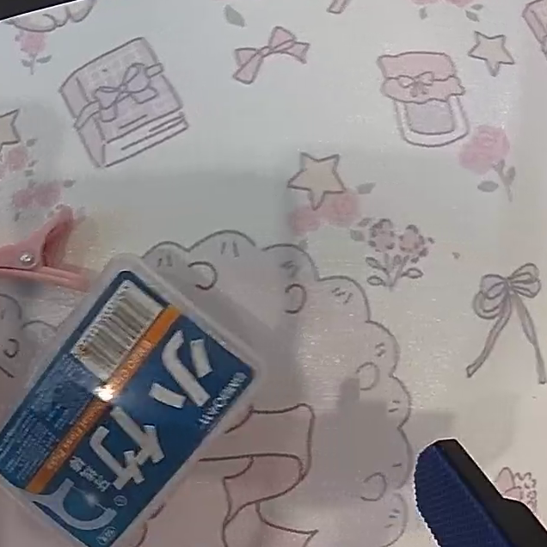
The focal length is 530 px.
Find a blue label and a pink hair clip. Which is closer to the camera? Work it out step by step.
Blue label: at (140, 383), depth: about 14.1 cm
Pink hair clip: at (34, 259), depth: about 17.4 cm
Comparison: 14.1 < 17.4
Closer to the camera: blue label
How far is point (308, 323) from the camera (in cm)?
16.8
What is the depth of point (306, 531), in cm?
16.6
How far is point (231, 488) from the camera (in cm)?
16.8
